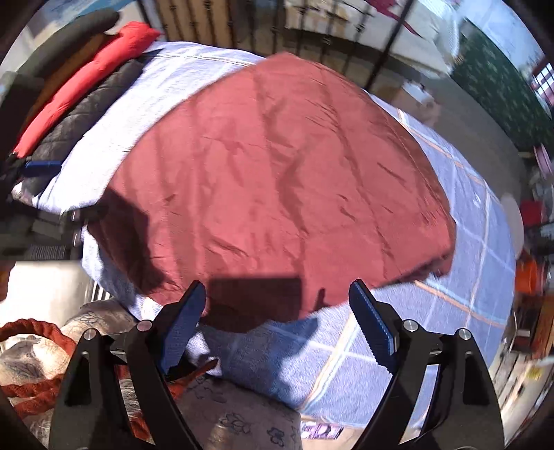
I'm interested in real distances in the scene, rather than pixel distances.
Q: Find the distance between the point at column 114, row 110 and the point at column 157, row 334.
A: 48.4 centimeters
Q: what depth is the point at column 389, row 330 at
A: 6.9 centimeters
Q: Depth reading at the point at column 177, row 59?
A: 34.7 centimeters
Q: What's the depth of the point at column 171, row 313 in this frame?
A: 8.1 centimeters
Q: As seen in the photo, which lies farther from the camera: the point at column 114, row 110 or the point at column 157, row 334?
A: the point at column 114, row 110
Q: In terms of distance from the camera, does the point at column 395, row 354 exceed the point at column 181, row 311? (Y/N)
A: N
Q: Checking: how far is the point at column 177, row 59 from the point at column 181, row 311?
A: 54.4 centimeters
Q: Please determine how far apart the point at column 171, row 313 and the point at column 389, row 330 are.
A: 9.2 centimeters
